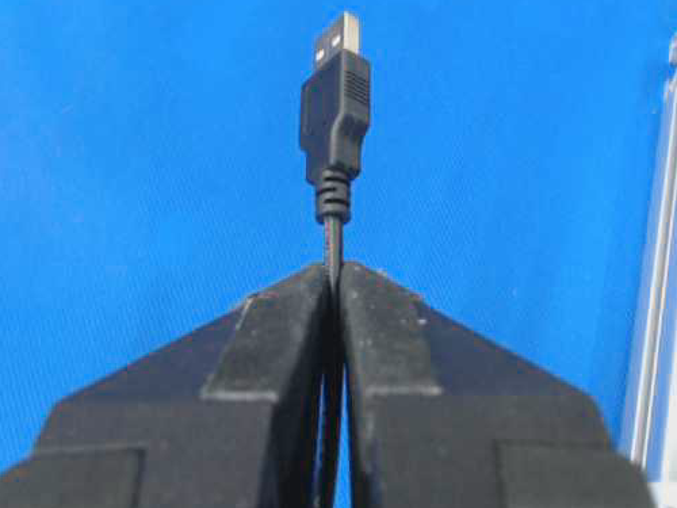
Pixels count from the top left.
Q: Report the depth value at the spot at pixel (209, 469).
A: 8.0 centimetres
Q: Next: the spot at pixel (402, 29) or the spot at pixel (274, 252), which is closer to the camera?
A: the spot at pixel (274, 252)
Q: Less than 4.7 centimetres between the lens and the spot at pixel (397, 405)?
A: no
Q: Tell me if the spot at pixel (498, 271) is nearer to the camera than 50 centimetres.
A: yes
